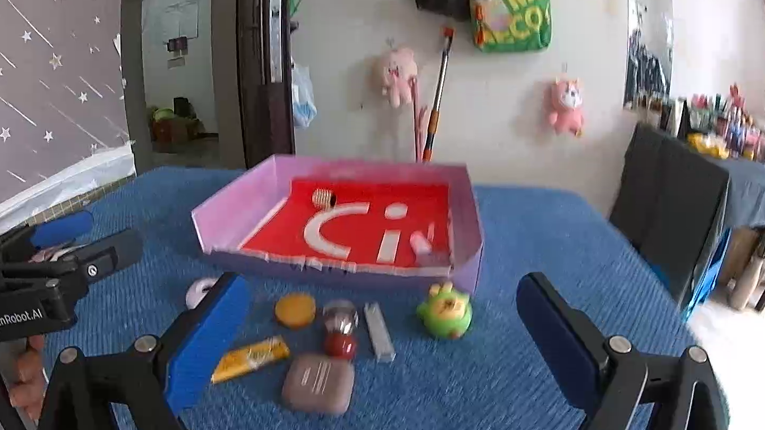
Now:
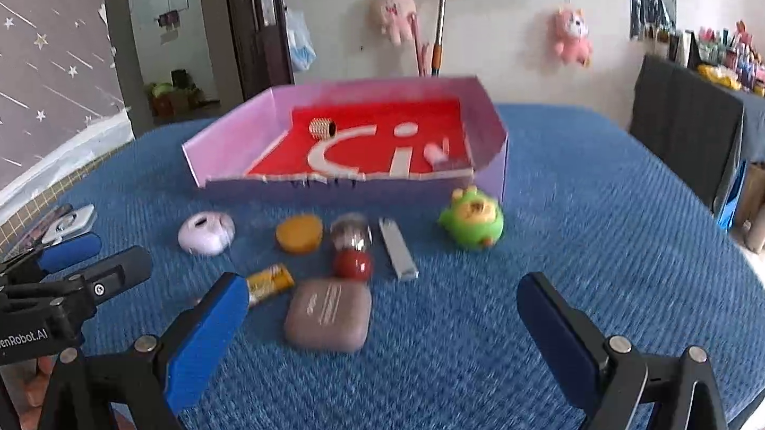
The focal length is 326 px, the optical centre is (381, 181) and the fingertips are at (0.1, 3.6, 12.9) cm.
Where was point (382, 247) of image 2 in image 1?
[366, 331]
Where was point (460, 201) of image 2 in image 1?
[435, 298]
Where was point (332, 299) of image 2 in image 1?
[323, 373]
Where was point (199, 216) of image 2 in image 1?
[205, 281]
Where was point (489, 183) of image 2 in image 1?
[463, 281]
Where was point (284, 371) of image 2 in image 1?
[280, 427]
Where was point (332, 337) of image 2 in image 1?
[321, 404]
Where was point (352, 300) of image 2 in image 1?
[338, 377]
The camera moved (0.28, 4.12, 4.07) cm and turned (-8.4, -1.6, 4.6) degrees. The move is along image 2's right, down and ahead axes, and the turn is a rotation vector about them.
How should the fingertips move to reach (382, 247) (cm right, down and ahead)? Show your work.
In image 1: (366, 331)
Lens distortion: too large to triangulate
Depth ≈ 24.3 cm
Right of the camera = (x − centre x) × depth / focal length = (382 − 381) × 24.3 / 326 = 0.1 cm
Down from the camera = (y − centre y) × depth / focal length = (247 − 181) × 24.3 / 326 = 4.9 cm
Offset = (right, down, depth) − fingertips = (0.1, 4.9, 24.3) − (0.1, 3.6, 12.9) = (0.0, 1.3, 11.4) cm
Between the fingers? no
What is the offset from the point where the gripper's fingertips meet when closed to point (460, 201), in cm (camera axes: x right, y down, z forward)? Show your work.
In image 1: (435, 298)
Lens distortion: too large to triangulate
Depth ≈ 23.5 cm
Right of the camera = (x − centre x) × depth / focal length = (460 − 381) × 23.5 / 326 = 5.7 cm
Down from the camera = (y − centre y) × depth / focal length = (201 − 181) × 23.5 / 326 = 1.4 cm
Offset = (right, down, depth) − fingertips = (5.7, 1.4, 23.5) − (0.1, 3.6, 12.9) = (5.6, -2.2, 10.6) cm
Between the fingers? no
